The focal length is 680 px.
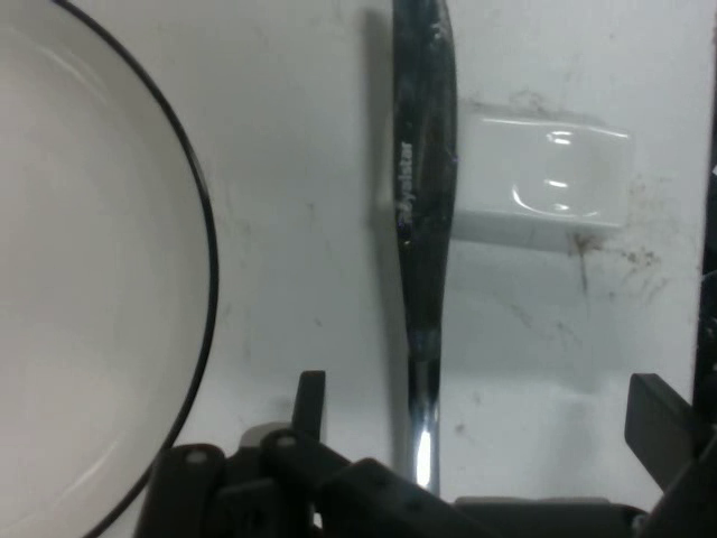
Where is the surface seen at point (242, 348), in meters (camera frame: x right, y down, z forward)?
(-0.038, 0.026, 0.222)

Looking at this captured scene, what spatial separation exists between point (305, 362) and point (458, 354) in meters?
0.051

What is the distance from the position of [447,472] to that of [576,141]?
0.114 meters

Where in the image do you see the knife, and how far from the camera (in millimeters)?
(425, 224), 212 millimeters

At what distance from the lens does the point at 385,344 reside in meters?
0.224

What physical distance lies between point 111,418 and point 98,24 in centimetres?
12.7

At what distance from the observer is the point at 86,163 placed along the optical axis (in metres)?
0.220

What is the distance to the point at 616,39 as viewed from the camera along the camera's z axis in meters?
0.229

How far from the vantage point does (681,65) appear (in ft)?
0.754

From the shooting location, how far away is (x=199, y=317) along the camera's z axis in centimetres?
22.0

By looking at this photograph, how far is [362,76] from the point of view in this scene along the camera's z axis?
22.6 cm

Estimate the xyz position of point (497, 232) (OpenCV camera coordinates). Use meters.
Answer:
(0.046, -0.012, 0.224)

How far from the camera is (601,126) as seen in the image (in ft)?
0.748

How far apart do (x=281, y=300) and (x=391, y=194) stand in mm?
51

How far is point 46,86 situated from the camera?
0.219m
